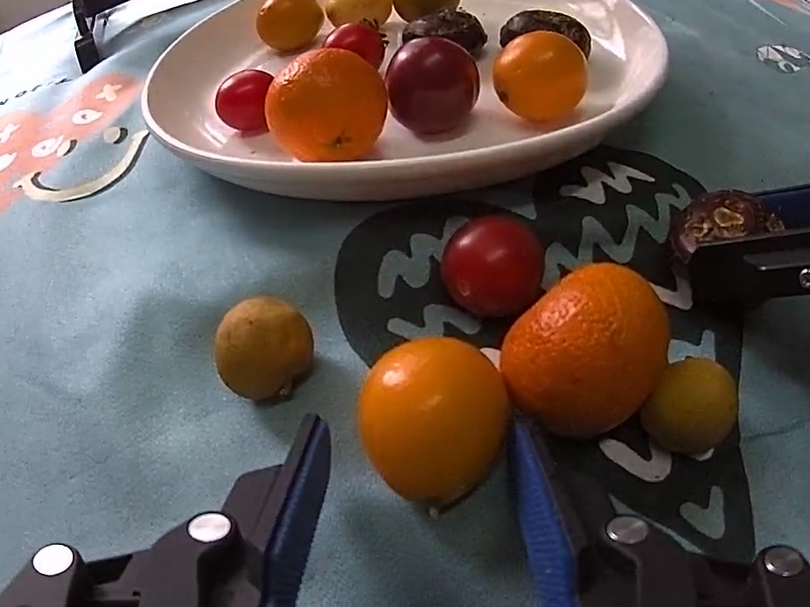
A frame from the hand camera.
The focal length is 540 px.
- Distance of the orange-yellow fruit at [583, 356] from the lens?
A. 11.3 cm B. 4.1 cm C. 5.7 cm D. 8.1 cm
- A.
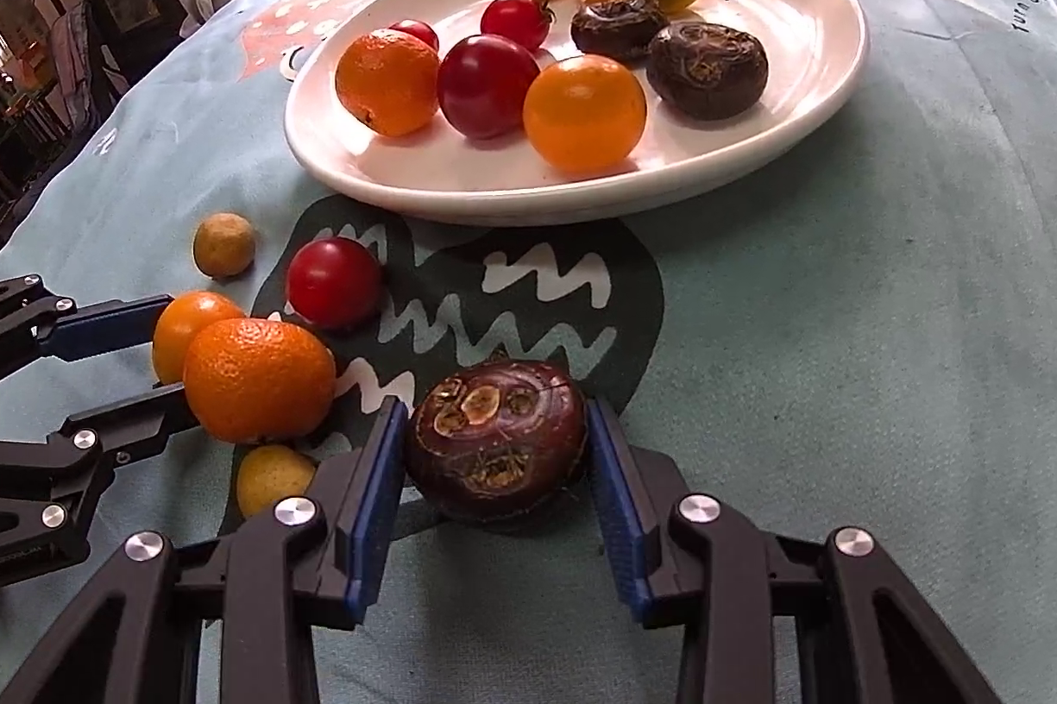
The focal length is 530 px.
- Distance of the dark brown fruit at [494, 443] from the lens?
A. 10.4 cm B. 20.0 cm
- A.
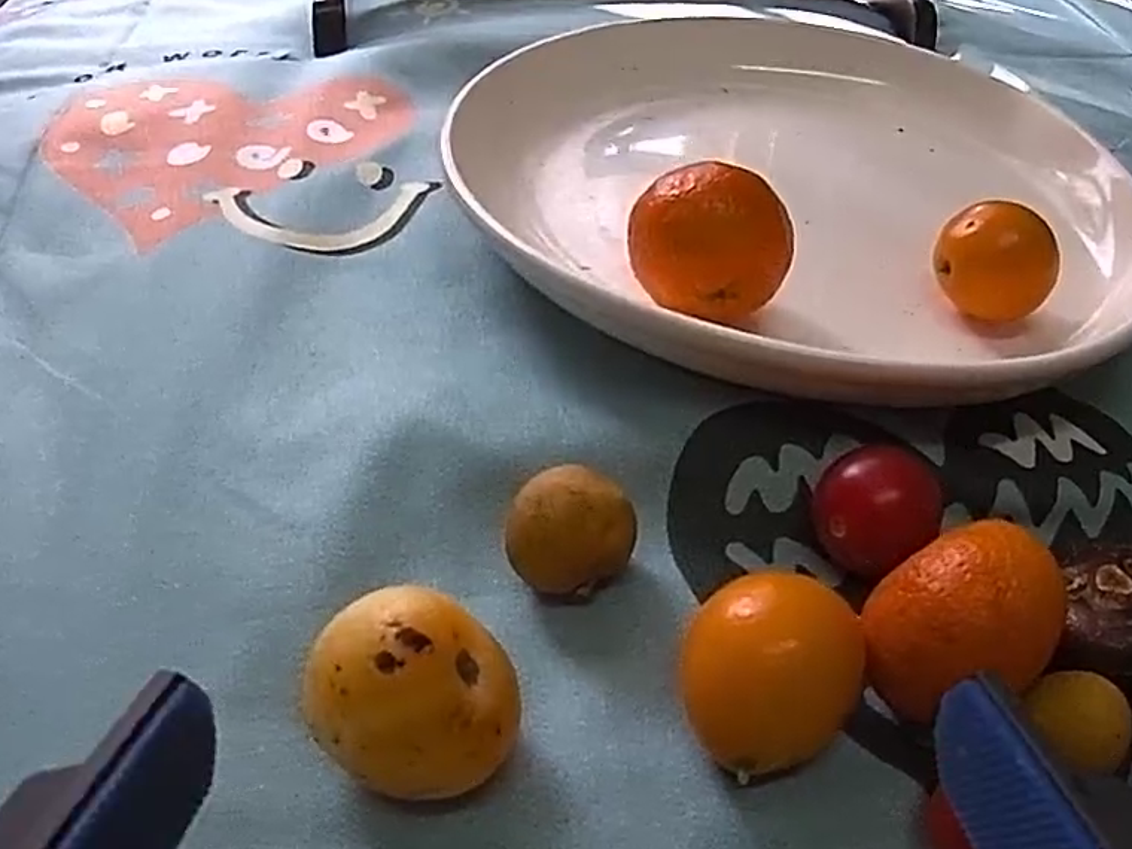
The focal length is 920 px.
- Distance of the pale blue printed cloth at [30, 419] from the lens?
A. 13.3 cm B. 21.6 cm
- B.
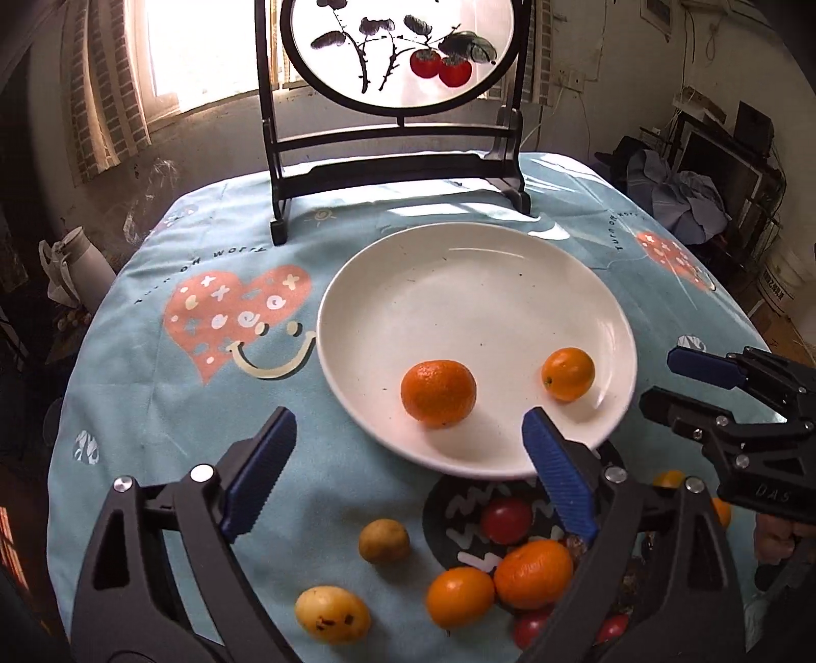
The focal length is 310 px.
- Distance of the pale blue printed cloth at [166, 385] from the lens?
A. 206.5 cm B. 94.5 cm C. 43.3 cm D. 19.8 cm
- D.
